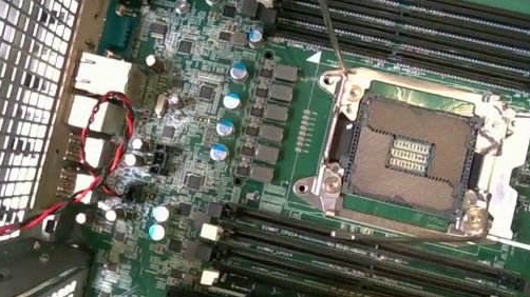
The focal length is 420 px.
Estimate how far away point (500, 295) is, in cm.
19.3
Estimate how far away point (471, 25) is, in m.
0.205
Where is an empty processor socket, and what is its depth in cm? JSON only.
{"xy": [413, 155], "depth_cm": 20.5}
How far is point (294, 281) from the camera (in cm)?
20.5
